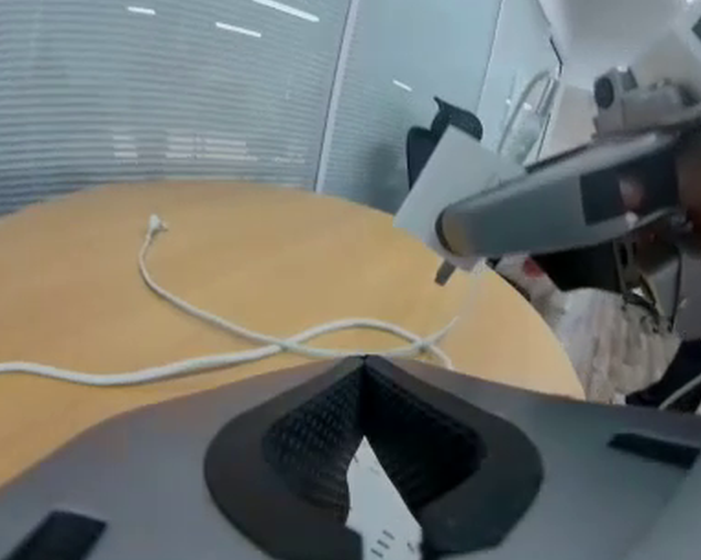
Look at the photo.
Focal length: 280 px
Q: Which is nearest the camera out of the spot at pixel (547, 26) and the spot at pixel (369, 213)? Return JSON.
A: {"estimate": "spot at pixel (369, 213)"}
Q: In three-dimensional space, how far apart are the spot at pixel (369, 213) and the spot at pixel (153, 122)? (Unit: millimetres) Return JSON.
A: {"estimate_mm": 658}
Q: Is the spot at pixel (153, 122) nearer than 400 mm to the camera or not? Return JSON.
A: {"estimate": false}
Q: 300 mm: is the spot at pixel (211, 21) farther than that from the camera? Return JSON.
A: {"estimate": true}
Q: Depth-wise, how much farther is the spot at pixel (400, 78) than the spot at pixel (400, 250)? (Unit: millimetres) Return JSON.
A: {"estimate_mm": 391}
Q: Estimate the distance from the camera to the spot at pixel (501, 307). (Unit: millimetres) Return JSON.
A: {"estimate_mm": 432}
Q: How far from the spot at pixel (400, 78) is the spot at pixel (547, 26)? (Unit: millimetres) Return JSON.
A: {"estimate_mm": 2146}
